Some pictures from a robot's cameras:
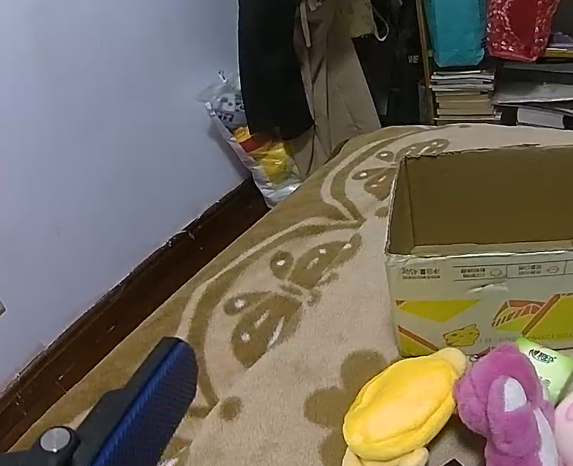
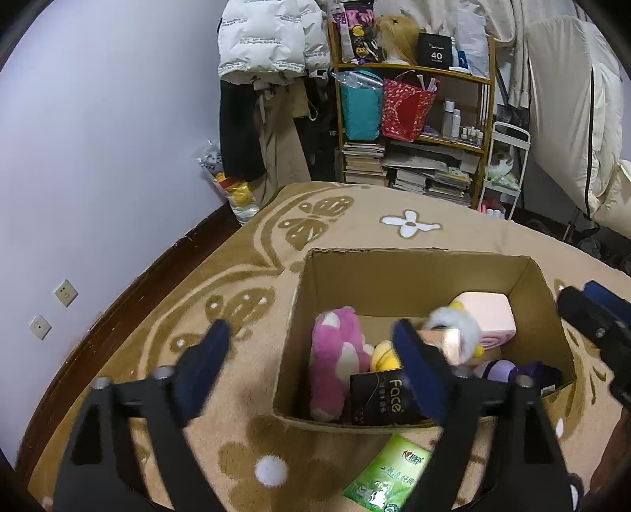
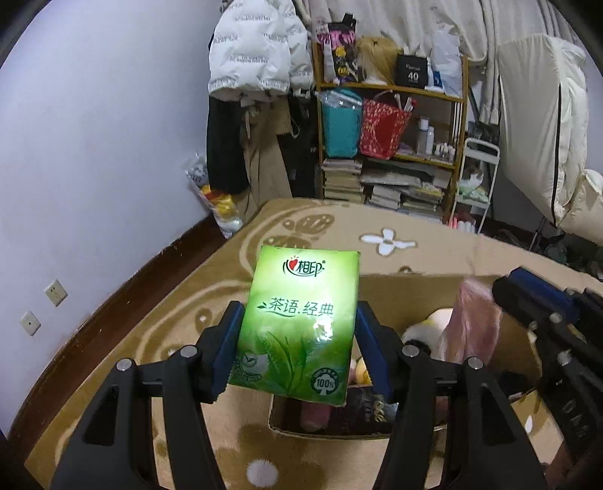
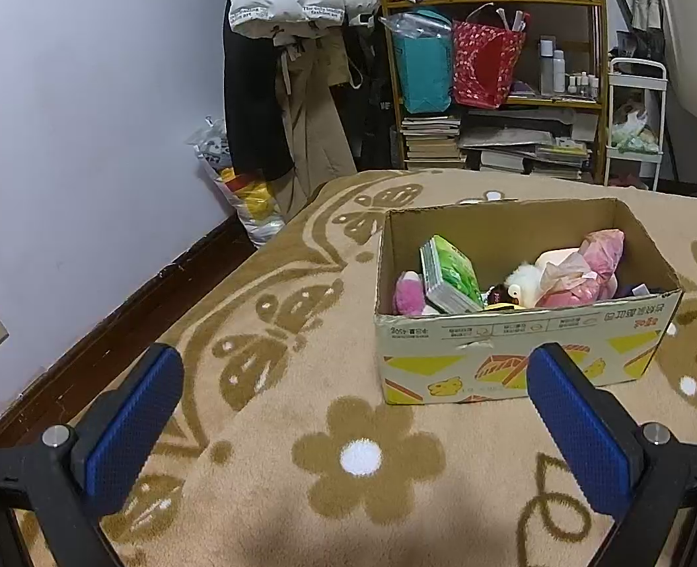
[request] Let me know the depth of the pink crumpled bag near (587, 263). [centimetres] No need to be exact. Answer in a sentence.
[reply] The camera is 31 cm from the pink crumpled bag near (587, 263).
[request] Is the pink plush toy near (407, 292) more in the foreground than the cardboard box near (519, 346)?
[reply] no
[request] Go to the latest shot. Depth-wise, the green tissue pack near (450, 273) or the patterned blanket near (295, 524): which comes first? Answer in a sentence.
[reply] Pretty sure it's the patterned blanket.
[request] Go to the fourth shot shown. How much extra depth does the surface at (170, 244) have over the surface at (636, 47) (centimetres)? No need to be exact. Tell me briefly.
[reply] Roughly 44 cm farther from the camera.
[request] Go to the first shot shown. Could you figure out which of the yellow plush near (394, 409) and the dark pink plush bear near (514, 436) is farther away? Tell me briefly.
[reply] The yellow plush, by depth.
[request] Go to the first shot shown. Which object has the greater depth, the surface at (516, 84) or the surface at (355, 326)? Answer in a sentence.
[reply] The surface at (516, 84) is farther.
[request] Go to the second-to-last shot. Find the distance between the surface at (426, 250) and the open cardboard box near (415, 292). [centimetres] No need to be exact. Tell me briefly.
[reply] Around 23 cm.
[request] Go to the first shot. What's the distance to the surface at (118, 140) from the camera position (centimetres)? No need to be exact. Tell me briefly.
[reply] Approximately 117 cm.
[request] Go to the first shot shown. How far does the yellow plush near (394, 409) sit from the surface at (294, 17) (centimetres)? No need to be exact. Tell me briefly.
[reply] Roughly 114 cm in a straight line.
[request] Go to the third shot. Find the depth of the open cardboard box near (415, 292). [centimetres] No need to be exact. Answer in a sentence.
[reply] That's 22 cm.
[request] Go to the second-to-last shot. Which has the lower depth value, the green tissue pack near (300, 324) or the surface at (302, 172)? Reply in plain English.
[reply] The green tissue pack near (300, 324), by the look of it.
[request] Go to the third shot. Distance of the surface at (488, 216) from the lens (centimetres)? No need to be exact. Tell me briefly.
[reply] Maybe 108 cm.
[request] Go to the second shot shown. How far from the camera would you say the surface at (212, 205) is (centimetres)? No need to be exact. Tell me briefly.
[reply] Estimated at 120 cm.
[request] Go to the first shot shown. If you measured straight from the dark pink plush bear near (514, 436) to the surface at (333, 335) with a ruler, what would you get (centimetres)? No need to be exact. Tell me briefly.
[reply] About 22 cm apart.
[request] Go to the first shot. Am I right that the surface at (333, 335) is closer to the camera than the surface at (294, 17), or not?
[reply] yes
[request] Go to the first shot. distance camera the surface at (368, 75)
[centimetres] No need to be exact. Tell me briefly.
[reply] 129 cm, roughly.
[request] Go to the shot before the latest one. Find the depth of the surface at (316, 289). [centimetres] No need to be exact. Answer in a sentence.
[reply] Its depth is about 10 cm.
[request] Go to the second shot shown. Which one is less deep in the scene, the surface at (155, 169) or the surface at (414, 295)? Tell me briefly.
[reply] Going with the surface at (414, 295).
